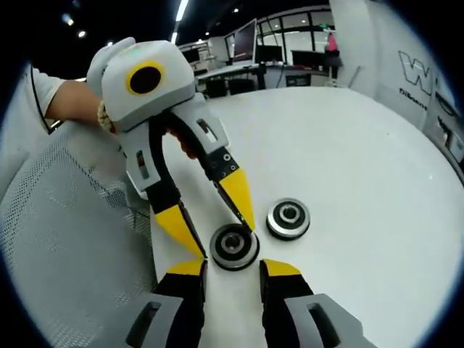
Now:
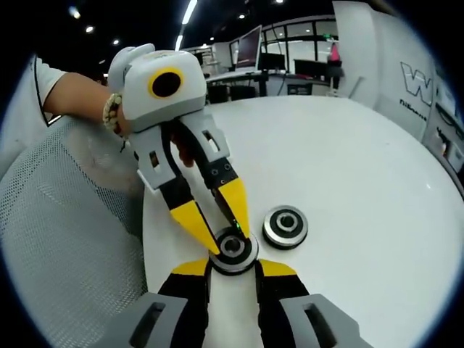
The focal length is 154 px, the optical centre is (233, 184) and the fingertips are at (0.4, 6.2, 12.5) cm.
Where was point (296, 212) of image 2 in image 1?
[298, 204]
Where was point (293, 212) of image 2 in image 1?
[296, 203]
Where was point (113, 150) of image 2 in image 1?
[114, 150]
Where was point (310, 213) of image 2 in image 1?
[312, 204]
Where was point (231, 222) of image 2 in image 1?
[236, 214]
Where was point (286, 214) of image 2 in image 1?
[289, 206]
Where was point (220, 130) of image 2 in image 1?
[215, 118]
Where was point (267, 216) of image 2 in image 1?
[271, 208]
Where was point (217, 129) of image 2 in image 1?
[212, 117]
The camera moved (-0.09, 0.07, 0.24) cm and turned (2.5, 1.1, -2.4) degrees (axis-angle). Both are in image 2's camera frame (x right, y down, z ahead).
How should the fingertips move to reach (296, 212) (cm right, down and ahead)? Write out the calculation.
In image 1: (298, 204)
Lens distortion: small
Without the rotation = (298, 204) rotated by (-2.5, -1.1, 2.4) degrees = (294, 213)
Disparity in x = 294 - 296 = -2 px, too small to triangulate
Depth ≈ 13.4 cm
Right of the camera ≈ 5.9 cm
Down from the camera ≈ 2.6 cm
From the fingertips = (right, down, depth) - fingertips = (5.9, 2.6, 13.4) - (0.4, 6.2, 12.5) = (5.5, -3.6, 0.9) cm
Between the fingers? no
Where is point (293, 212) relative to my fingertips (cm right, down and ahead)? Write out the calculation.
In image 1: (296, 203)
Lens distortion: small
Without the rotation = (296, 203) rotated by (-2.5, -1.1, 2.4) degrees = (292, 212)
Disparity in x = 292 - 293 = -1 px, too small to triangulate
Depth ≈ 13.5 cm
Right of the camera ≈ 5.6 cm
Down from the camera ≈ 2.6 cm
From the fingertips = (right, down, depth) - fingertips = (5.6, 2.6, 13.5) - (0.4, 6.2, 12.5) = (5.2, -3.6, 1.0) cm
Between the fingers? no
